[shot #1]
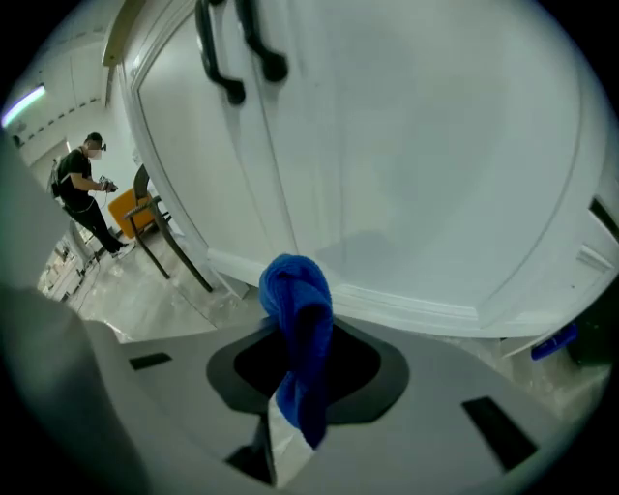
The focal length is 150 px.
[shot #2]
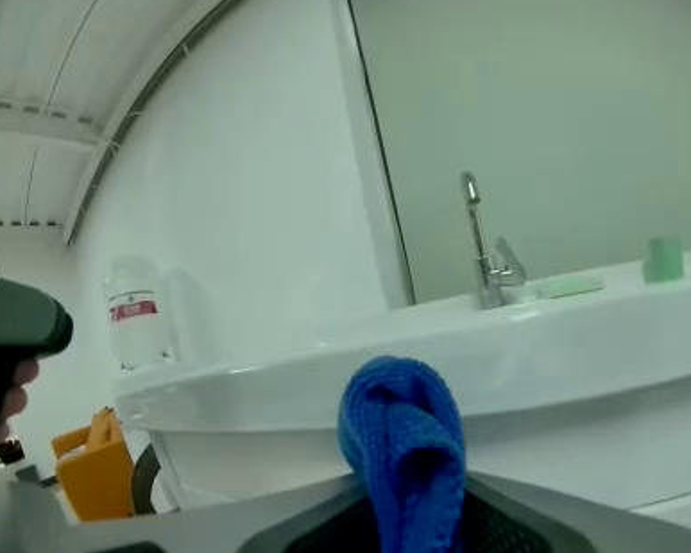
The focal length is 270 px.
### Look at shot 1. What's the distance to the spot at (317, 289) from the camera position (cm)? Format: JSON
{"answer_cm": 8.6}

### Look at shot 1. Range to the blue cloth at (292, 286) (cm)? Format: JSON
{"answer_cm": 8.2}

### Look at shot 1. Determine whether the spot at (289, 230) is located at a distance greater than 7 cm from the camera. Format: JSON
{"answer": true}

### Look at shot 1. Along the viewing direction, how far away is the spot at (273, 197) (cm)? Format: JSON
{"answer_cm": 13.7}

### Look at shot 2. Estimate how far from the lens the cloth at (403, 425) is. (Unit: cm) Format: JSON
{"answer_cm": 7.4}

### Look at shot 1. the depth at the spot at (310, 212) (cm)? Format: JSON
{"answer_cm": 13.2}

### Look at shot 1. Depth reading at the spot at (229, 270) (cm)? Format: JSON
{"answer_cm": 32.9}

